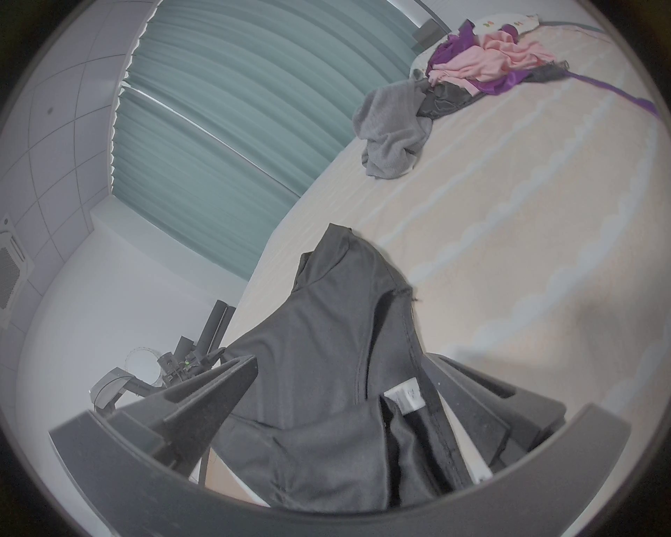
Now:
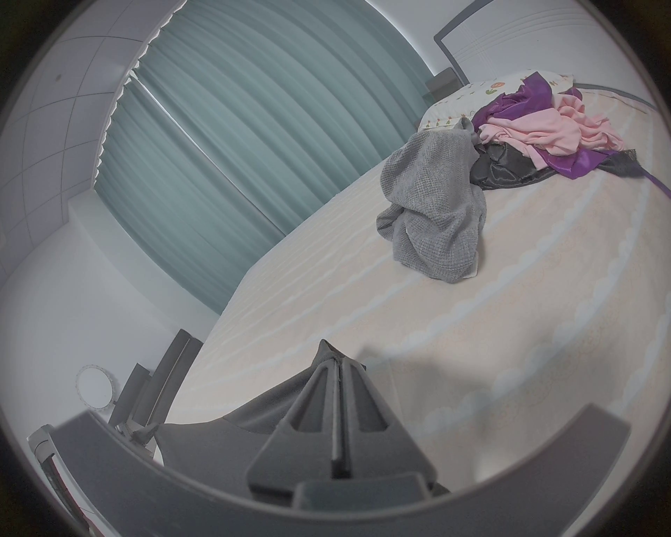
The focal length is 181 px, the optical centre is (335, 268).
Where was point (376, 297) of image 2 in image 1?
[358, 201]
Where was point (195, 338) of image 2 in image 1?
[231, 306]
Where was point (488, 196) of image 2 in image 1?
[434, 123]
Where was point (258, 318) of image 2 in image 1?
[285, 253]
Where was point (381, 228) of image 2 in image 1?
[364, 162]
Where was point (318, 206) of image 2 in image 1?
[326, 163]
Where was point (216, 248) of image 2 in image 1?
[239, 220]
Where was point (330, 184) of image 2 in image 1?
[334, 142]
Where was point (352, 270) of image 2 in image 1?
[346, 194]
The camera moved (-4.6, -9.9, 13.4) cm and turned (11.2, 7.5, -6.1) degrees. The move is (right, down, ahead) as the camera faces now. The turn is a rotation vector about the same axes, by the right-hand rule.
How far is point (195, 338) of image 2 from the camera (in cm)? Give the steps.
Match in image 1: (231, 306)
Lens distortion: too large to triangulate
Depth by eye ≈ 175.1 cm
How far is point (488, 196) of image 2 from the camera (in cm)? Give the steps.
Match in image 1: (434, 123)
Lens distortion: too large to triangulate
Depth by eye ≈ 21.0 cm
